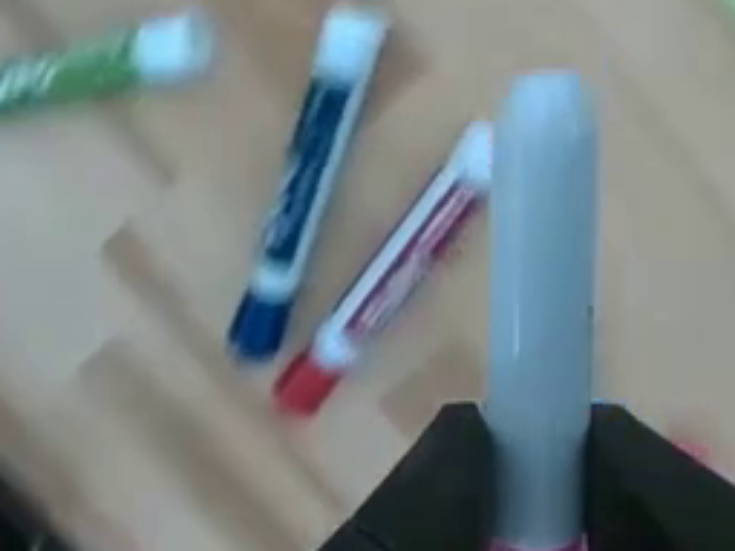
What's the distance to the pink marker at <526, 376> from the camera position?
That's 95 mm.
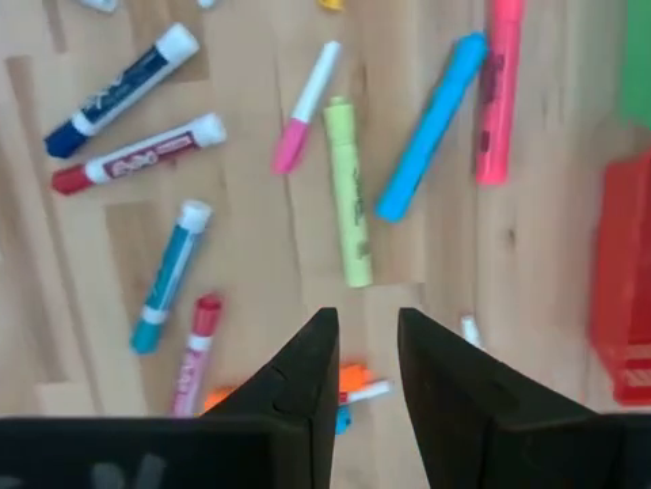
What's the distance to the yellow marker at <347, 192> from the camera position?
That's 278 mm.
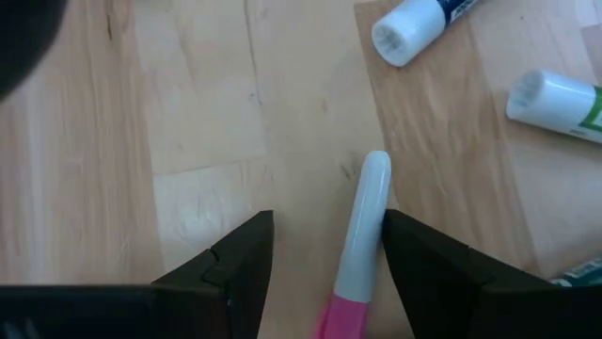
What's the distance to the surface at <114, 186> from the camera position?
That's 111 mm.
